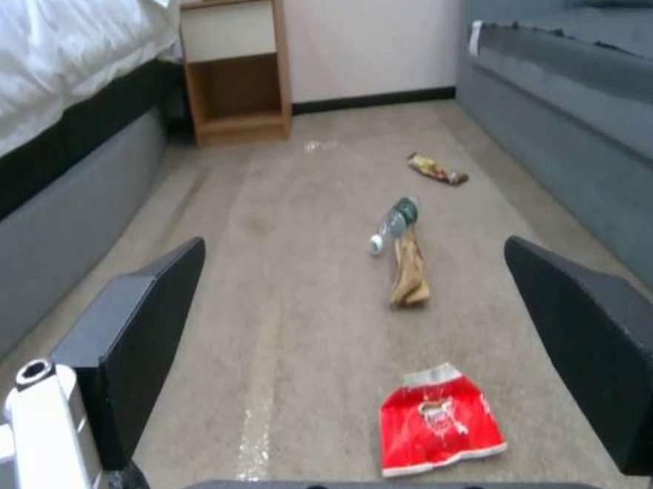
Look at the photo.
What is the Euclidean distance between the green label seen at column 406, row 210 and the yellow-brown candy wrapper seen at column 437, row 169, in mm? 348 mm.
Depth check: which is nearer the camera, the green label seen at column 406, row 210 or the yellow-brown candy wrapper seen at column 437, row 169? The green label.
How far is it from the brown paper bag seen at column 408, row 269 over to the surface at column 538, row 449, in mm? 310 mm.
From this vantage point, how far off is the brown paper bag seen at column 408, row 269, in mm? 717 mm.
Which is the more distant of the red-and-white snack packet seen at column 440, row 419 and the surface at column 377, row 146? The surface at column 377, row 146.
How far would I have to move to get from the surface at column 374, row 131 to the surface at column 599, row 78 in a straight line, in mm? 879 mm.
